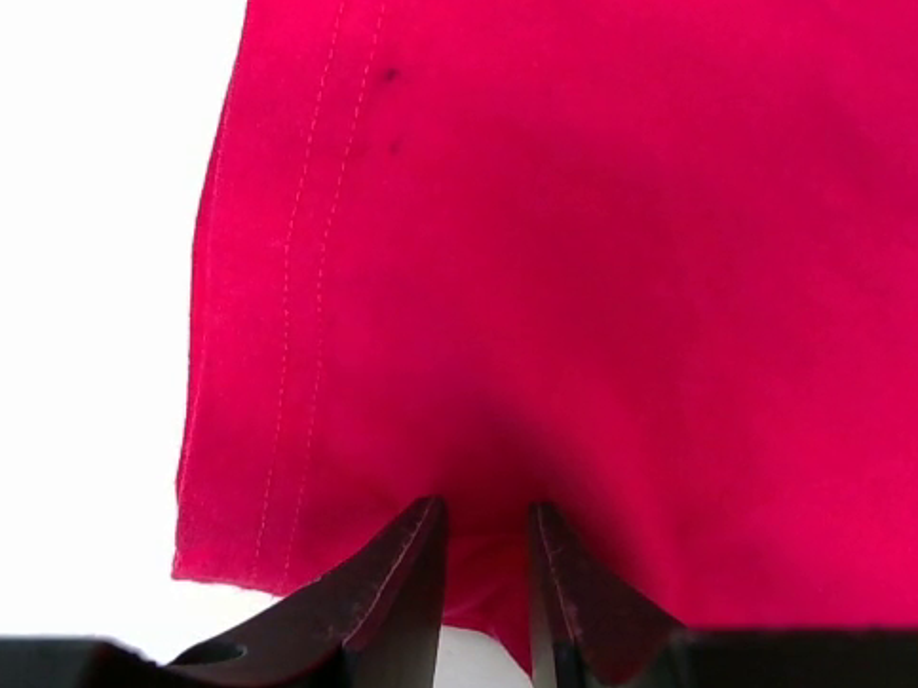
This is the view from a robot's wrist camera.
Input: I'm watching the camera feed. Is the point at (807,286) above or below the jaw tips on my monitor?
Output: above
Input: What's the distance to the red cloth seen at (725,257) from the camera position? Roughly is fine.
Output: 14 cm
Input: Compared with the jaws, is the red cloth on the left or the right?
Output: right
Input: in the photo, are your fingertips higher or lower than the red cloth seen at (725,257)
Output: lower
